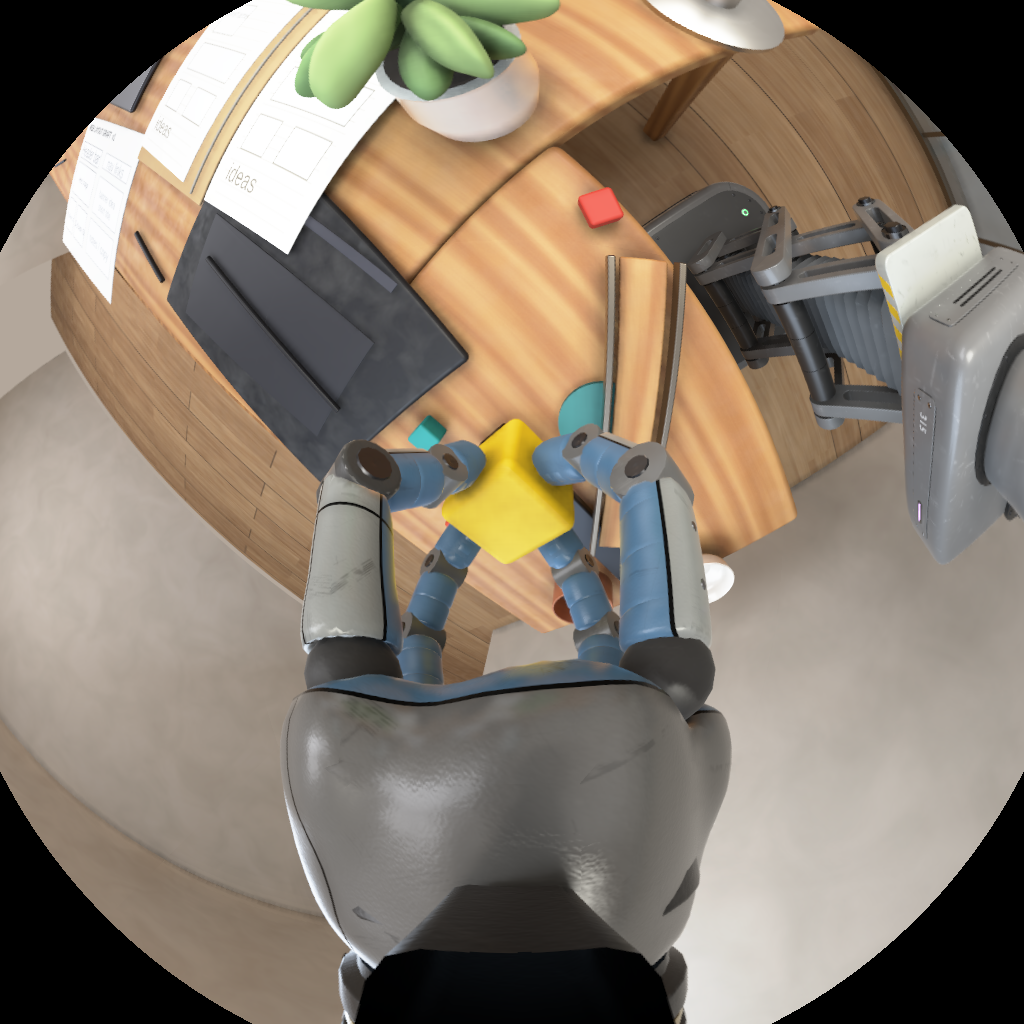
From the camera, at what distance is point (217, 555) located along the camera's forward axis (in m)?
2.190

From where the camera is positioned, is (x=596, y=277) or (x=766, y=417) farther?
(x=766, y=417)

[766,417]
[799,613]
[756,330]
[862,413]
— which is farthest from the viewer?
[766,417]

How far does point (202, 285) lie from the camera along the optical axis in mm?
305

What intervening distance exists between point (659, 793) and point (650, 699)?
0.011 metres

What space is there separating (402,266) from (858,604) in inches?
56.70

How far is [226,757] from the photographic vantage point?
1.465 m

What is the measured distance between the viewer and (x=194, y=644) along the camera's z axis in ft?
5.661

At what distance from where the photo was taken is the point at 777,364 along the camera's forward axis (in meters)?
0.885

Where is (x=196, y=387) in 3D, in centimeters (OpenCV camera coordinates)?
(-179.1, -70.7, 129.1)

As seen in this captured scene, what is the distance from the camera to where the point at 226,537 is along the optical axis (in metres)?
2.208

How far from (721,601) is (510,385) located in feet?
4.067

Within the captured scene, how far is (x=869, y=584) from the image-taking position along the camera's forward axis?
68.9cm

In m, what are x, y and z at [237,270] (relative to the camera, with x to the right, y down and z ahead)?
(-0.394, -0.347, 0.296)

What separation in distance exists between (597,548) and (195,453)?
257.7cm

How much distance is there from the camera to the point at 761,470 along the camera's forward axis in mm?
409

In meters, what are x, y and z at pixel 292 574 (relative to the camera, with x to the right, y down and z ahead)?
(-1.717, 0.489, 2.302)

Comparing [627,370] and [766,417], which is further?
[766,417]

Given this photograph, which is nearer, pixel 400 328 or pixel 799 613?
pixel 400 328

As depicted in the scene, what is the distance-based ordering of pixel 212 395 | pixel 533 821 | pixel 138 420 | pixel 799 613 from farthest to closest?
1. pixel 138 420
2. pixel 212 395
3. pixel 799 613
4. pixel 533 821

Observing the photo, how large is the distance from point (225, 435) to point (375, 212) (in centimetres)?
193.8

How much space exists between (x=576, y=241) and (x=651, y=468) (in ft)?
1.144

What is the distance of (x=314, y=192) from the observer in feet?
0.767
